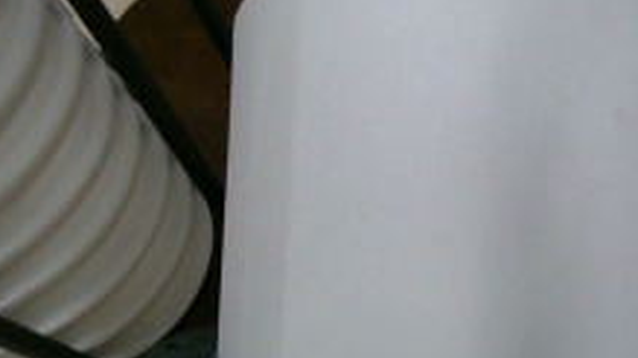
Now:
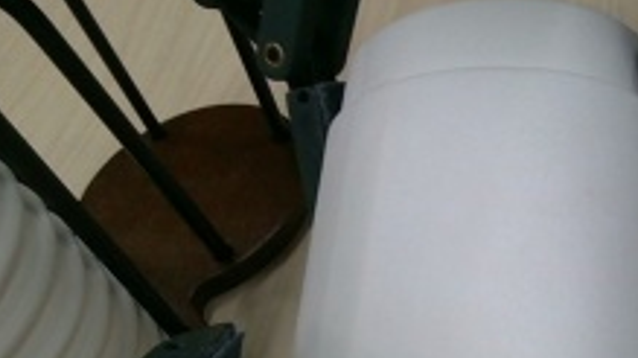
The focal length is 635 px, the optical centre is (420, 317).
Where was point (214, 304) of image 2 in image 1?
hidden
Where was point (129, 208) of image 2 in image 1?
[162, 50]
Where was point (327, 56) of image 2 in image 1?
out of view
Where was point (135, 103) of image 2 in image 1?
out of view
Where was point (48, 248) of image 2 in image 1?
[77, 60]
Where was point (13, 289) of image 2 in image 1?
[36, 99]
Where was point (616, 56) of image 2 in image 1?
moved
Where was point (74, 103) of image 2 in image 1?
out of view
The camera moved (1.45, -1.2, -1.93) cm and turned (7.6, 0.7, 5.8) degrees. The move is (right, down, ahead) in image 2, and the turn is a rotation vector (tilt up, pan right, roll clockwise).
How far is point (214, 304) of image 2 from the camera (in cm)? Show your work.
In image 1: hidden, so can't triangulate
Estimated depth ≈ 24.6 cm
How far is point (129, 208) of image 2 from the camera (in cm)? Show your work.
In image 1: (162, 50)
Lens distortion: small
Corrected for the turn = (162, 50) rotated by (-7.6, -0.7, -5.8) degrees = (143, 169)
Shift in y = 169 − 208 = -39 px
Pixels from centre = 169 − 317 = -148 px
Depth = (focal length × move down − pixels from centre × move ahead) ÷ shift = (635 × (-1.2) − (-148) × (-1.93)) ÷ (-39) = (-762 − 285.64) ÷ (-39) = -1047.64 ÷ (-39) = 26.9 cm
